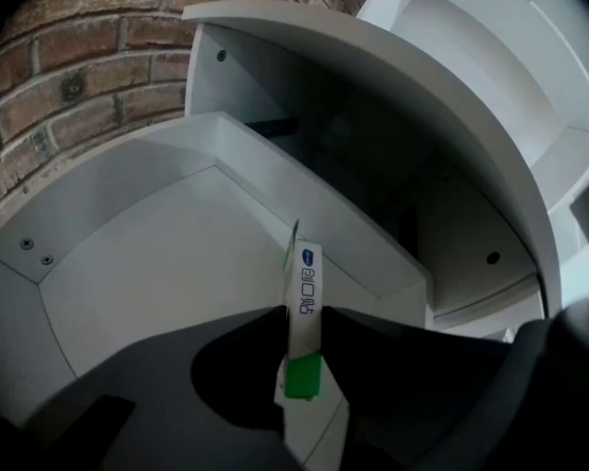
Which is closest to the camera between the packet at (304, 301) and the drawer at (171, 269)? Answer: The packet
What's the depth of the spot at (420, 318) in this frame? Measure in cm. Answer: Approx. 12.2 cm
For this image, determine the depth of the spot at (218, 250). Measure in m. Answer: Approx. 0.158 m
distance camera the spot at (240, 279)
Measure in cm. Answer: Approx. 15.1 cm
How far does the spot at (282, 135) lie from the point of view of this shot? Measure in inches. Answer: Approx. 13.8 in
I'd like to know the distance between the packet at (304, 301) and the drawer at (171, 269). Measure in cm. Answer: Approx. 12.6 cm
